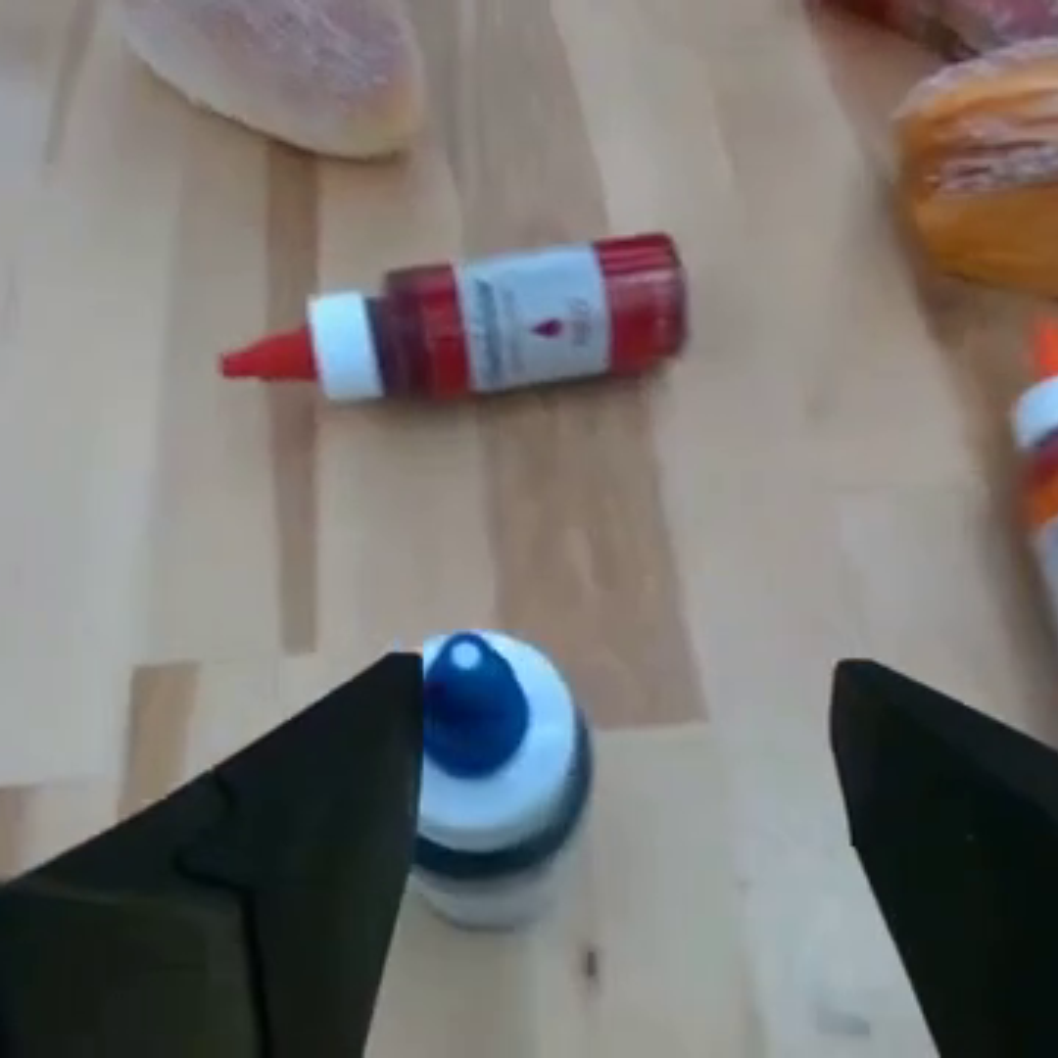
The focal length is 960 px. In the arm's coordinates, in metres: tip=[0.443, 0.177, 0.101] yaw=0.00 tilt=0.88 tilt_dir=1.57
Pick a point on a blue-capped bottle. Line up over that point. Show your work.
Blue-capped bottle: at (504, 730)
Where the gripper would land: (592, 879)
Gap right in the image ~ -0.015 m
Gap up in the image ~ 0.001 m
Image right, in the arm's axes = (cos(yaw), sin(yaw)) = (cos(0.00), sin(0.00)) = (1.000, 0.000)
Image up, in the arm's axes = (-sin(yaw), cos(yaw)) = (0.000, 1.000)
Move = gap right * image right + gap up * image up = -0.015 * (1.000, 0.000) + 0.001 * (0.000, 1.000) = (-0.015, 0.001) m
New position = tip + move = (0.443, 0.177) + (-0.015, 0.001) = (0.428, 0.178) m
Distance to move = sqrt((-0.015)**2 + 0.001**2) = 0.015 m
Lined up before moving (within 0.02 m)? 0.015 < 0.02, so yes
